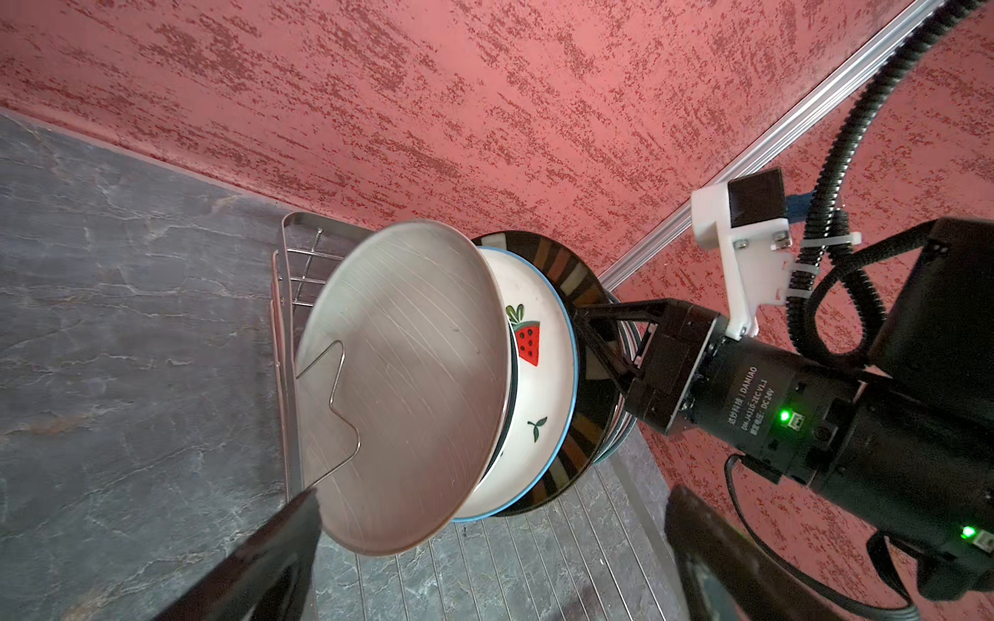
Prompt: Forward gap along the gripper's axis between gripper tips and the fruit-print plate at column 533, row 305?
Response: The forward distance from the fingertips along the tool axis to the fruit-print plate at column 533, row 305 is 19 centimetres.

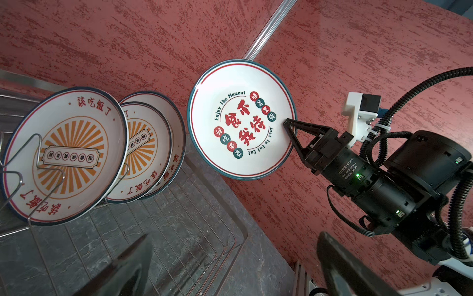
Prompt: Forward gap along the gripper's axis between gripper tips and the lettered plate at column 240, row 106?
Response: The forward distance from the fingertips along the tool axis to the lettered plate at column 240, row 106 is 25 centimetres.

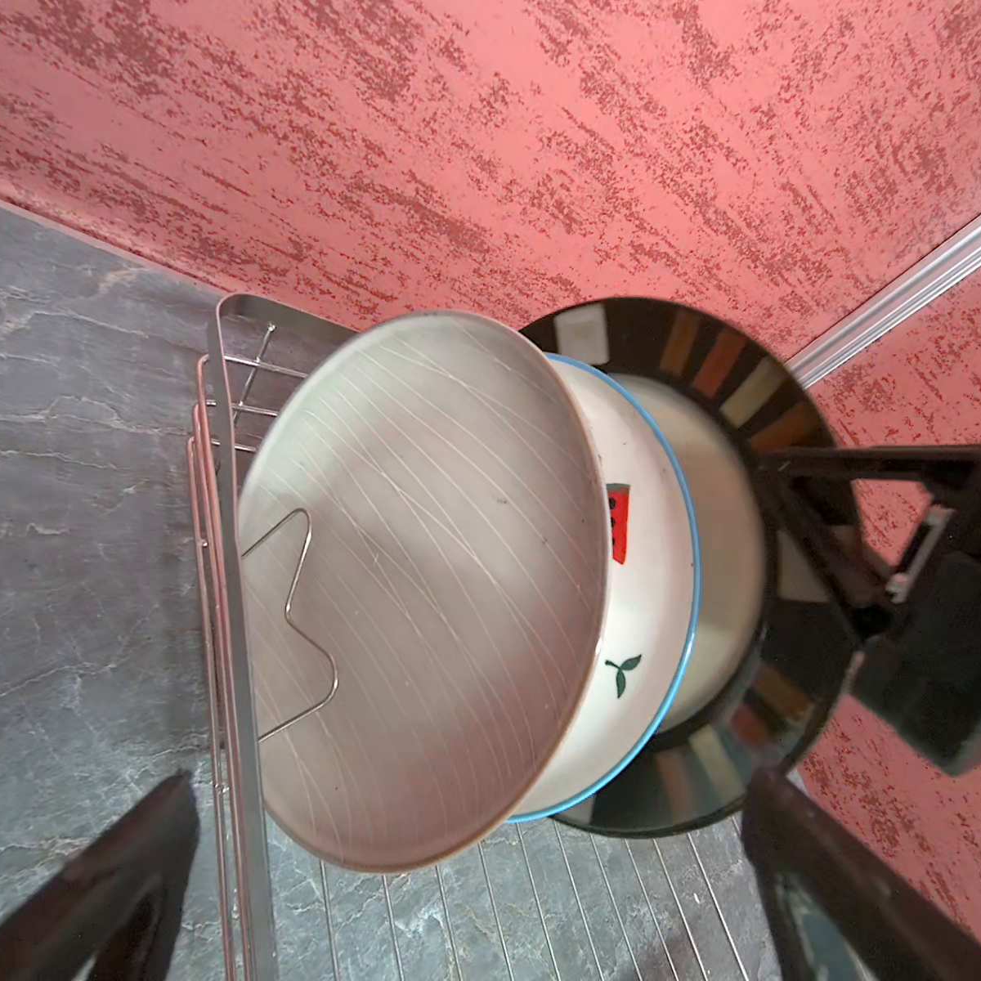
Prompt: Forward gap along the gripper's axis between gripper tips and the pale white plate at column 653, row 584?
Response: The forward distance from the fingertips along the tool axis to the pale white plate at column 653, row 584 is 13 centimetres.

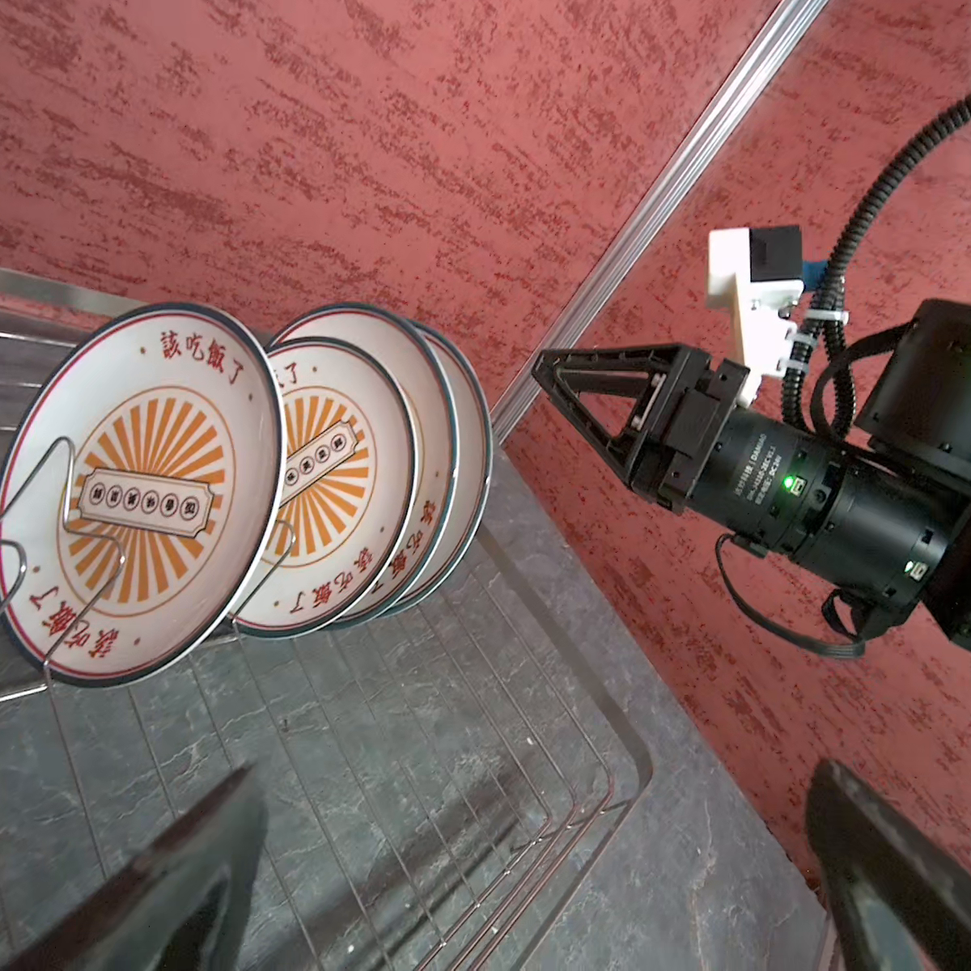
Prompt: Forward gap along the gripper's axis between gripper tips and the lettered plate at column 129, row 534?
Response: The forward distance from the fingertips along the tool axis to the lettered plate at column 129, row 534 is 18 centimetres.

